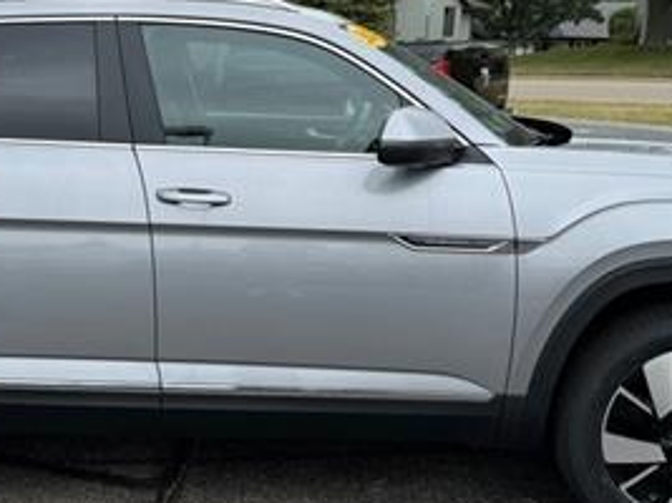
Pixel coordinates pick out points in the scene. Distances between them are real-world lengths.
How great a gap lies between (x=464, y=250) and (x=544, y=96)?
19035 mm

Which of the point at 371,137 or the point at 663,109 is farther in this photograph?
the point at 663,109

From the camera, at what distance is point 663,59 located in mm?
35157

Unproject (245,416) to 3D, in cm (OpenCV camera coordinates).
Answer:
(-28, 50, 338)

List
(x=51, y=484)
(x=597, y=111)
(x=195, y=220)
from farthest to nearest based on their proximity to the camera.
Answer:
(x=597, y=111) → (x=51, y=484) → (x=195, y=220)

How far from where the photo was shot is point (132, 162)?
3283 millimetres

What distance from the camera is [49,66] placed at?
3393 millimetres

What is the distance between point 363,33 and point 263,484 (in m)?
1.59

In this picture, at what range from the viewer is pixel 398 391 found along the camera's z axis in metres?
3.37

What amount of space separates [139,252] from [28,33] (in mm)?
809

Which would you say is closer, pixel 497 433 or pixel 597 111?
pixel 497 433

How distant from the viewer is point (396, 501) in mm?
3841

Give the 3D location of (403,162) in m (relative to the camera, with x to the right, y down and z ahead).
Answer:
(0.19, -0.25, 3.22)

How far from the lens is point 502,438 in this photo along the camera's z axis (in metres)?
3.47

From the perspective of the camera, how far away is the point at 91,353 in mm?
3333

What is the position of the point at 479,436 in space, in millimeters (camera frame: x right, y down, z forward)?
(430, 563, 3464)

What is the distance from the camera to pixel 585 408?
11.2 ft

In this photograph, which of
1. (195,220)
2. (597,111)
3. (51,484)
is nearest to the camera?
(195,220)

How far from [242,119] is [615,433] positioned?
57.9 inches

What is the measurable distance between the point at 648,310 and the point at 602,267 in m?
0.26

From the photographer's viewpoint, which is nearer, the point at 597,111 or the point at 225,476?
the point at 225,476

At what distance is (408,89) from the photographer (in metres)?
3.43

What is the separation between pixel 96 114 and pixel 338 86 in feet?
2.44
